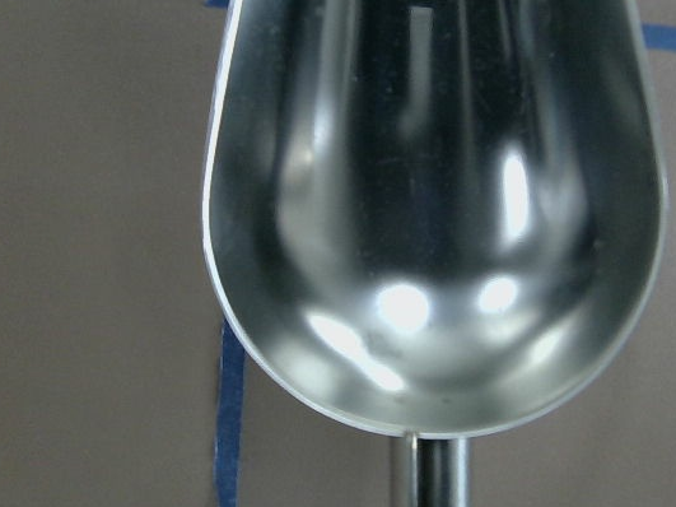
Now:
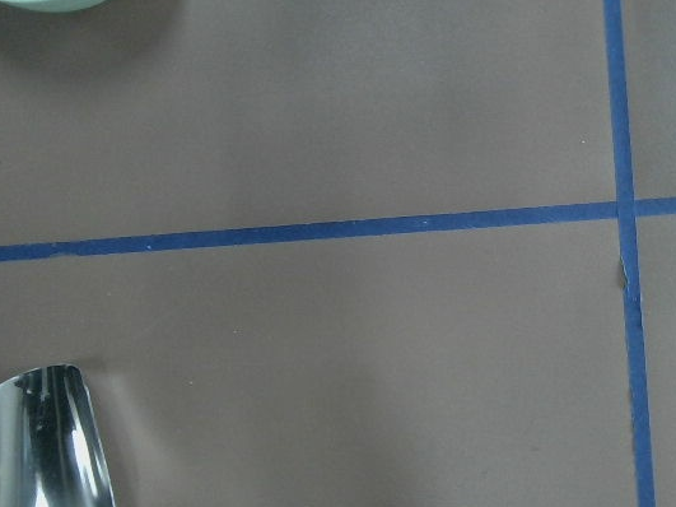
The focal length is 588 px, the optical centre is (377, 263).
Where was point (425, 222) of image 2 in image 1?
out of view
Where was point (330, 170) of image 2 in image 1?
out of view
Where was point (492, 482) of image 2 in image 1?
out of view
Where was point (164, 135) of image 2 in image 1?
out of view
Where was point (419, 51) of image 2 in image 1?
out of view
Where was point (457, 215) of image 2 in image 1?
out of view
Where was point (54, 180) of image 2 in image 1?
out of view
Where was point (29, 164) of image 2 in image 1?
out of view
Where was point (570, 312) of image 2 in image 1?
out of view
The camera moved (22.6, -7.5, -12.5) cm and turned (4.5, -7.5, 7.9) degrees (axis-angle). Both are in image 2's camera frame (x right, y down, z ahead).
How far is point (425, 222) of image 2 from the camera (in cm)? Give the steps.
In image 1: out of view, so can't triangulate
Depth ~ 35.4 cm
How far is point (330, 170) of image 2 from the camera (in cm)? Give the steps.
In image 1: out of view, so can't triangulate
Depth ~ 35.7 cm
